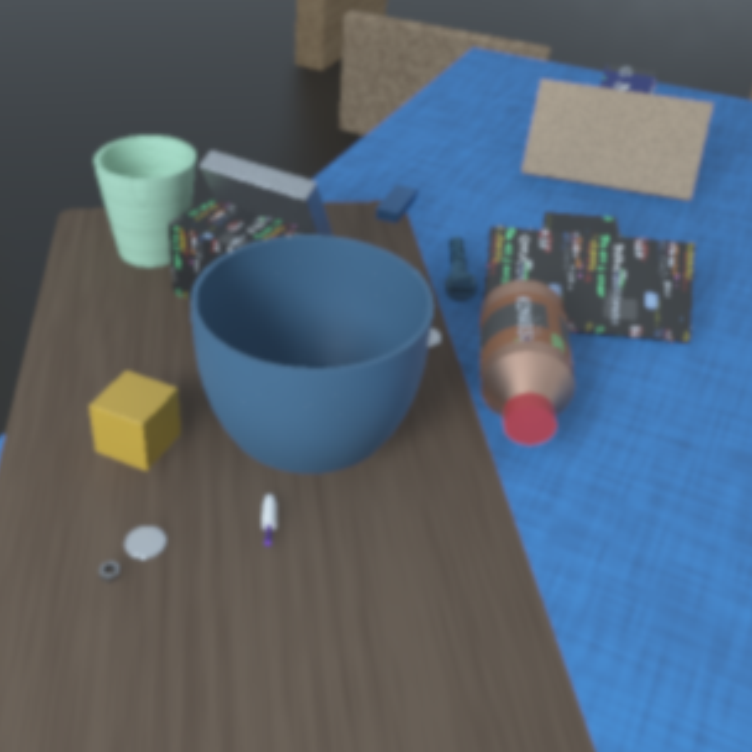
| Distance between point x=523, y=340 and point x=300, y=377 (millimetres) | 162 millimeters |
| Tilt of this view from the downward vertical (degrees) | 51 deg |
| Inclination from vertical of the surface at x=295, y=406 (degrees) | 3 deg |
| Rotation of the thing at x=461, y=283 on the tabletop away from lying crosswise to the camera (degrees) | 89 deg |
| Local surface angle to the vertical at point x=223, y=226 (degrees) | 89 deg |
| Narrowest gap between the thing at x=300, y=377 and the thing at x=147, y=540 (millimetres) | 71 millimeters |
